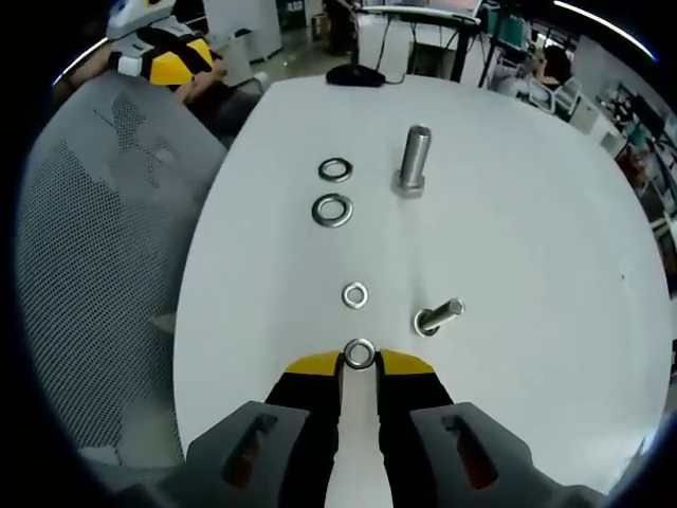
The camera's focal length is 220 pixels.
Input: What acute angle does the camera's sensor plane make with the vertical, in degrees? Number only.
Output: 64
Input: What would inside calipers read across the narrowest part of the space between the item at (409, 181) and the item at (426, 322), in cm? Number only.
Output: 11
